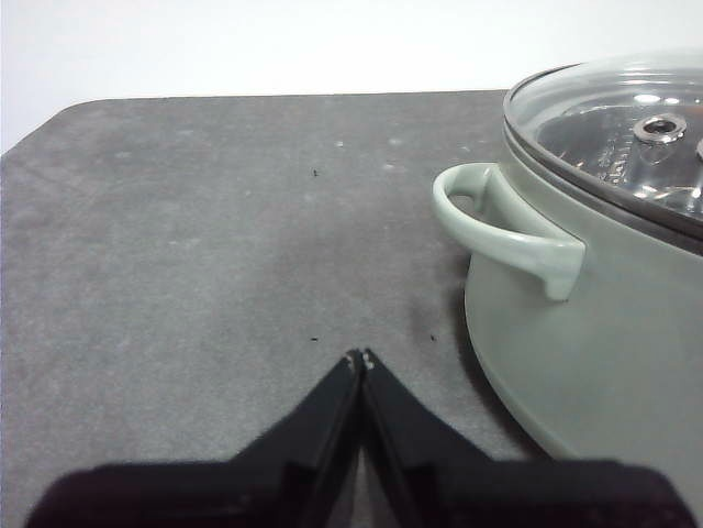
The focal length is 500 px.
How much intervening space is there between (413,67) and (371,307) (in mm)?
512

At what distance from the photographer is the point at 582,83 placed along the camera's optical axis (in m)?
0.281

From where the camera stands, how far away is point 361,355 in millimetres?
125

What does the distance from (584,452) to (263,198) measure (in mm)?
350

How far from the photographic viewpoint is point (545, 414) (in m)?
0.213

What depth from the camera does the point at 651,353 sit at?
16.3 centimetres

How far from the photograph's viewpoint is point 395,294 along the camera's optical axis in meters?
0.347

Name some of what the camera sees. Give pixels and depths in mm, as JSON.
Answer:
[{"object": "steamer", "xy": [581, 330], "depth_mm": 184}]

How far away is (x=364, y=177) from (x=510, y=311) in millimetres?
310

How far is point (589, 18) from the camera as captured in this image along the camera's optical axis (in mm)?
709

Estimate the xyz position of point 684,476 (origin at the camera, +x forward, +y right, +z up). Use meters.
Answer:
(0.168, 0.109, -0.071)

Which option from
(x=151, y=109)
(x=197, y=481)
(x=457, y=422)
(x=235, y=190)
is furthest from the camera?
(x=151, y=109)

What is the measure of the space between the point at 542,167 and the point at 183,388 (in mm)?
217

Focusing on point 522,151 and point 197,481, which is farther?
point 522,151

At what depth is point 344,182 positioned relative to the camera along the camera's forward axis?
49.5 centimetres

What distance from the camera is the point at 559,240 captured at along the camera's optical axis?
0.575 feet

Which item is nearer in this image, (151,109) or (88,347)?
(88,347)

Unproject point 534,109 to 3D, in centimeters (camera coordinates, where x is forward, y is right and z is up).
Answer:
(25.5, 8.9, 7.9)
